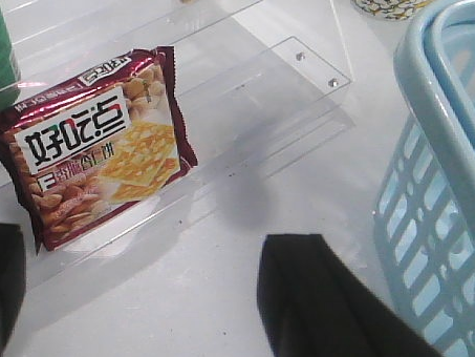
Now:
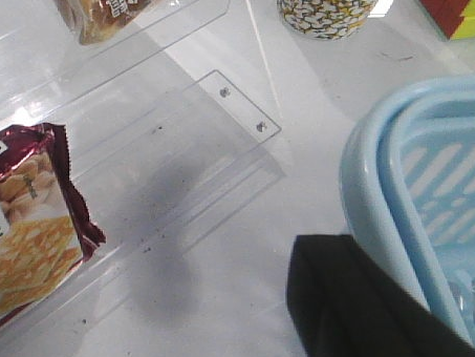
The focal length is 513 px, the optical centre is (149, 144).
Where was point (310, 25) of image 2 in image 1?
[379, 6]
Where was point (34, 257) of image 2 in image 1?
[144, 157]
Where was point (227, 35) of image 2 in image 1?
[303, 16]
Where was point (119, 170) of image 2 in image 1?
[208, 116]
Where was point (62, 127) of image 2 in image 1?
[171, 48]
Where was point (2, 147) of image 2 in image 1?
[128, 59]
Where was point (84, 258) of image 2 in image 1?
[180, 173]
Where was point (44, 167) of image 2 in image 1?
[157, 77]
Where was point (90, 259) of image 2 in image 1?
[185, 177]
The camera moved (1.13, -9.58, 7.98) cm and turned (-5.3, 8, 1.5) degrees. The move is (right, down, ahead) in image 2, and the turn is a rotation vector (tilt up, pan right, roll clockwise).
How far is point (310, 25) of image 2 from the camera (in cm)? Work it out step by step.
In image 1: (379, 6)
Lens distortion: small
With the camera's turn undone = (379, 6) rotated by (5.3, -8, -1.5) degrees = (299, -43)
Shift in y = -43 − 25 = -68 px
Pixels from centre = -43 − 144 = -187 px
Depth = (focal length × move down − pixels from centre × move ahead) ÷ shift = (513 × (-9.58) − (-187) × 7.98) ÷ (-68) = (-4914.54 − (-1492.26)) ÷ (-68) = -3422.28 ÷ (-68) = 50.3 cm
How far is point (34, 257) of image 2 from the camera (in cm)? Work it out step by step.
In image 1: (144, 157)
Lens distortion: small
With the camera's turn undone = (144, 157) rotated by (5.3, -8, -1.5) degrees = (71, 110)
Shift in y = 110 − 257 = -147 px
Pixels from centre = 110 − 144 = -34 px
Depth = (focal length × move down − pixels from centre × move ahead) ÷ shift = (513 × (-9.58) − (-34) × 7.98) ÷ (-147) = (-4914.54 − (-271.32)) ÷ (-147) = -4643.22 ÷ (-147) = 31.6 cm
